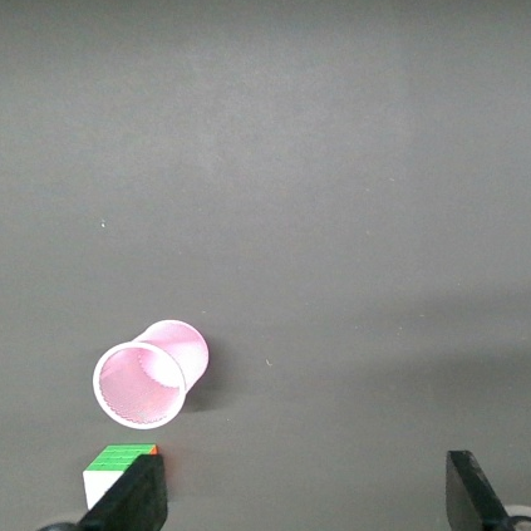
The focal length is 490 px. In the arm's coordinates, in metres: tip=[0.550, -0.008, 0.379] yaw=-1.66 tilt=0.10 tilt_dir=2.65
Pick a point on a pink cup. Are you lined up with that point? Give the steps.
Pink cup: pixel (146, 375)
Going straight down, the gripper lands at: (342, 292)
Offset right in the picture: about -0.225 m
Offset up in the picture: about -0.089 m
Picture right, in the arm's axes = (cos(yaw), sin(yaw)) = (cos(-1.66), sin(-1.66)) = (-0.089, -0.996)
Picture up, in the arm's axes = (-sin(yaw), cos(yaw)) = (0.996, -0.089)
Move = offset right * picture right + offset up * picture up = -0.225 * (-0.089, -0.996) + (-0.089) * (0.996, -0.089) = (-0.069, 0.232) m
Target = tip + move = (0.550, -0.008) + (-0.069, 0.232) = (0.481, 0.224) m
Distance to move = sqrt((-0.069)^2 + 0.232^2) = 0.242 m
Lined up (within 0.02 m)? 0.242 >= 0.02, so no
